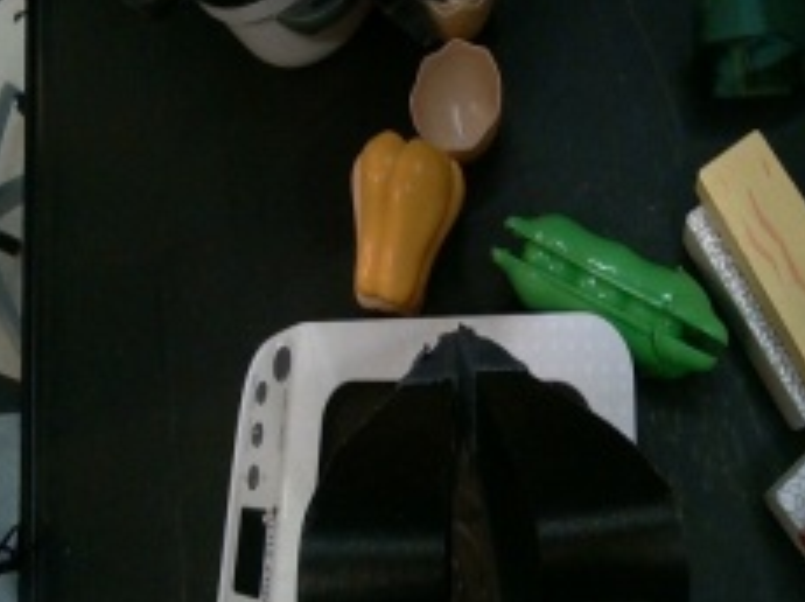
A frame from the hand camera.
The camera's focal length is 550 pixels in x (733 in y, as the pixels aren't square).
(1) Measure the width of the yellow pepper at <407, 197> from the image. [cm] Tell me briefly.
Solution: Close to 4 centimetres.
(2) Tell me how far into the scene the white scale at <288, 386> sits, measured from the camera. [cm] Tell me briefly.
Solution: It's 25 centimetres away.
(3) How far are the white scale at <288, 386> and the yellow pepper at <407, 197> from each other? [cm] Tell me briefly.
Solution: Close to 8 centimetres.
